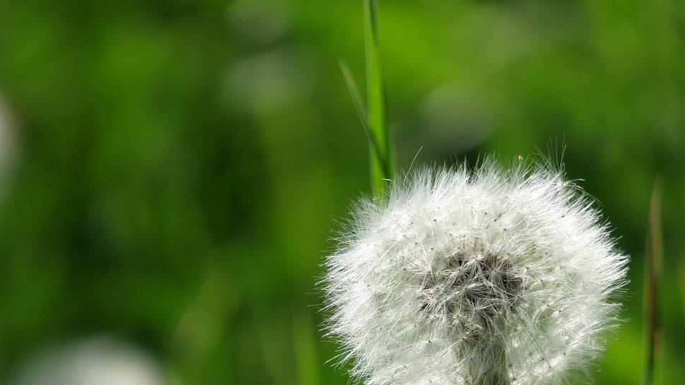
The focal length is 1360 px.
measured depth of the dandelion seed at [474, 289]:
18.2 centimetres
